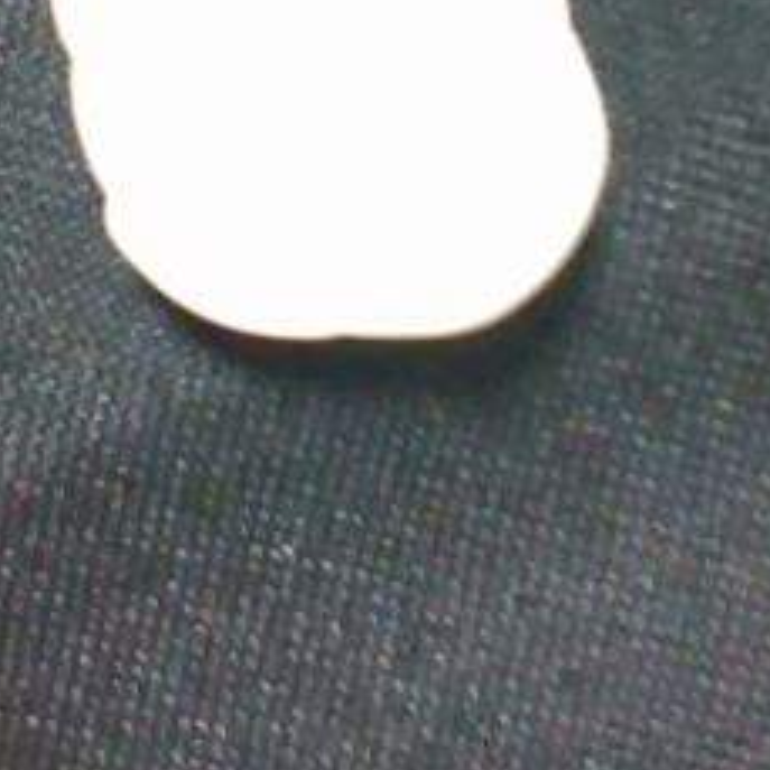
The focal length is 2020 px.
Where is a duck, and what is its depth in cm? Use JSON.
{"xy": [341, 102], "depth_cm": 17.5}
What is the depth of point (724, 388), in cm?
19.7
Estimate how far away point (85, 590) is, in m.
0.20
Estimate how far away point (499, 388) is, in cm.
19.7
